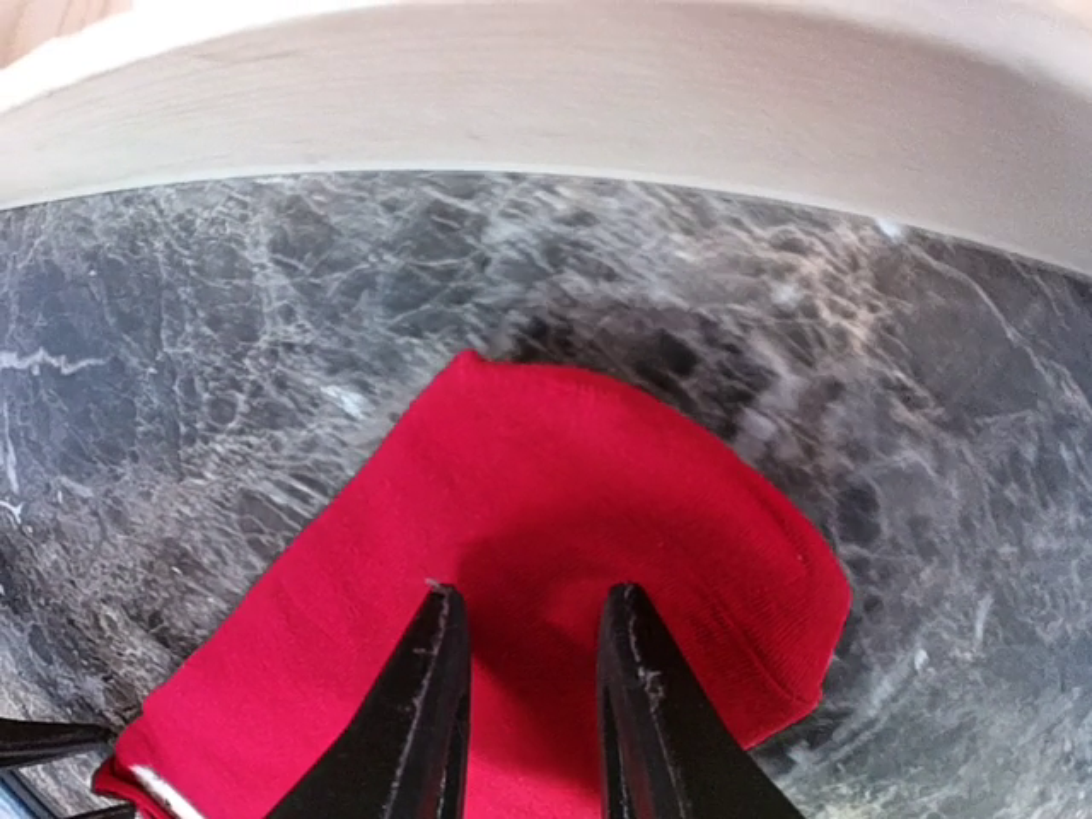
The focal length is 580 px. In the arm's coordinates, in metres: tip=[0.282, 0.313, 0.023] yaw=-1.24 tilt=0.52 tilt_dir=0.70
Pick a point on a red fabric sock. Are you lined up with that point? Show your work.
Red fabric sock: at (533, 487)
Going straight down, the gripper lands at: (553, 584)
Offset right in the image ≈ -0.004 m
Offset up in the image ≈ 0.017 m
Image right, in the arm's axes = (cos(yaw), sin(yaw)) = (cos(-1.24), sin(-1.24)) = (0.325, -0.946)
Image up, in the arm's axes = (-sin(yaw), cos(yaw)) = (0.946, 0.325)
Move = offset right × image right + offset up × image up = -0.004 × (0.325, -0.946) + 0.017 × (0.946, 0.325) = (0.015, 0.009) m
Target = tip + move = (0.282, 0.313) + (0.015, 0.009) = (0.297, 0.322) m
Distance to move = √(0.015² + 0.009²) = 0.017 m
Lined up (within 0.02 m)? 0.017 < 0.02, so yes
